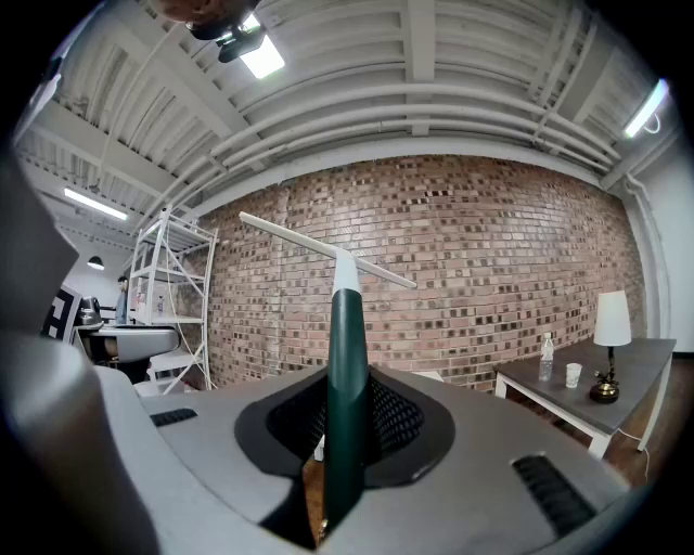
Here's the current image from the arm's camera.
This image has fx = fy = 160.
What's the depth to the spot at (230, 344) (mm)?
1202 mm.
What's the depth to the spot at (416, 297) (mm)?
954 mm.
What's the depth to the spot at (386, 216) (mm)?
1112 mm.
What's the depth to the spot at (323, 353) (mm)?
1013 mm.
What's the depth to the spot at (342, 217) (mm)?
1191 mm.
